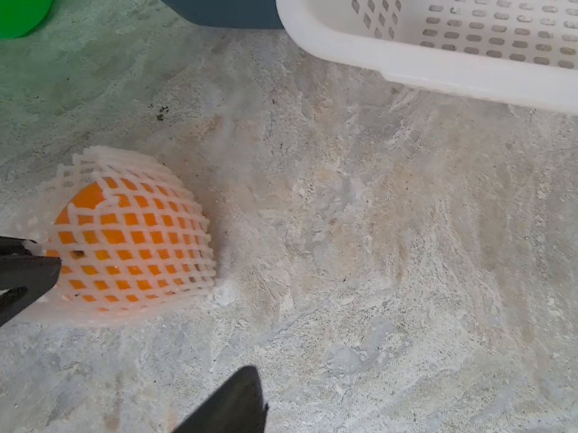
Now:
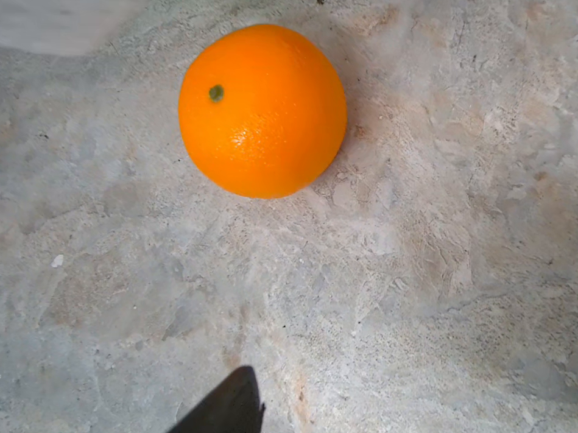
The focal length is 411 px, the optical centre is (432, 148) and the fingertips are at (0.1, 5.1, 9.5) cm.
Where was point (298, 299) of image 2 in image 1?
[164, 357]
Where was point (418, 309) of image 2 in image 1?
[257, 337]
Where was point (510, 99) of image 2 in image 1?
[308, 171]
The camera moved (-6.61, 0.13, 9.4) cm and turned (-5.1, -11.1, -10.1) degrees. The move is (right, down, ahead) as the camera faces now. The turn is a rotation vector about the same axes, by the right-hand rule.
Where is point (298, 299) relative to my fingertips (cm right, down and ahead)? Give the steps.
In image 1: (164, 357)
Lens distortion: small
Corrected for the turn = (164, 357) rotated by (5.1, 11.1, 10.1) degrees = (248, 258)
Disparity in x = 248 − 298 = -50 px
Pixels from centre = 248 − 432 = -184 px
Depth = (focal length × move right − pixels from centre × move ahead) ÷ disparity = (411 × (-6.61) − (-184) × 9.4) ÷ (-50) = (-2716.71 − (-1729.6)) ÷ (-50) = -987.11 ÷ (-50) = 19.7 cm
Right of the camera ≈ -6.4 cm
Down from the camera ≈ 6.8 cm
Offset = (right, down, depth) − fingertips = (-6.4, 6.8, 19.7) − (0.1, 5.1, 9.5) = (-6.5, 1.7, 10.2) cm
Is that point where the fingertips would close? no
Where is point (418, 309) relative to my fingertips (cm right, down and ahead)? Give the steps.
In image 1: (257, 337)
Lens distortion: small
Corrected for the turn = (257, 337) rotated by (5.1, 11.1, 10.1) degrees = (325, 261)
Disparity in x = 325 − 418 = -93 px
Pixels from centre = 325 − 432 = -107 px
Depth = (focal length × move right − pixels from centre × move ahead) ÷ disparity = (411 × (-6.61) − (-107) × 9.4) ÷ (-93) = (-2716.71 − (-1005.8)) ÷ (-93) = -1710.91 ÷ (-93) = 18.4 cm
Right of the camera ≈ -0.6 cm
Down from the camera ≈ 6.7 cm
Offset = (right, down, depth) − fingertips = (-0.6, 6.7, 18.4) − (0.1, 5.1, 9.5) = (-0.7, 1.6, 8.9) cm
Is that point where the fingertips would close? no
